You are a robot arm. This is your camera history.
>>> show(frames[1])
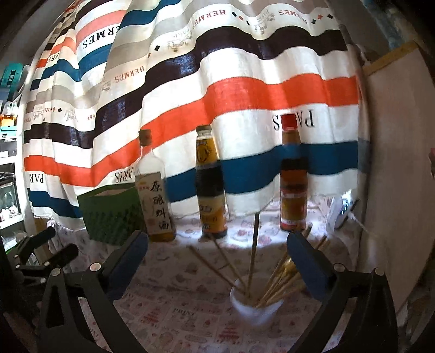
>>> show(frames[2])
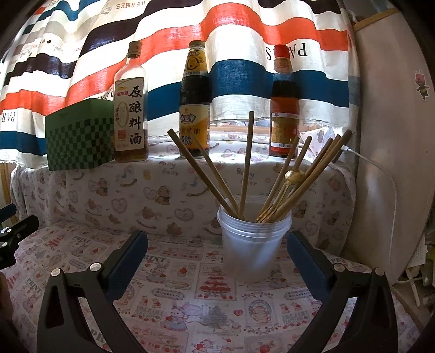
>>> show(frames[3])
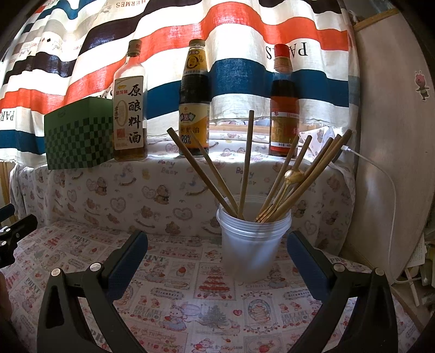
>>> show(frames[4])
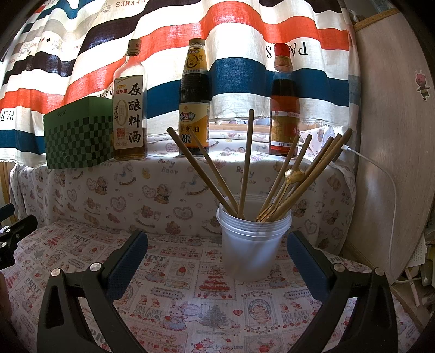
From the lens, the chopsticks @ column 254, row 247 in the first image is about 29.9 centimetres away.
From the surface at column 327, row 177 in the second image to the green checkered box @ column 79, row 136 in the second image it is 47.9 centimetres.
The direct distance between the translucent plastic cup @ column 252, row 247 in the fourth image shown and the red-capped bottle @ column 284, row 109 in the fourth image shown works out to 25.8 centimetres.
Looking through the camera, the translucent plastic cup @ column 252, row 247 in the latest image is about 18.0 centimetres away.
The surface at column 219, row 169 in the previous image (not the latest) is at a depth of 27.4 centimetres.
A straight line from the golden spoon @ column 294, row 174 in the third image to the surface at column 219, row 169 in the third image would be 12.4 centimetres long.
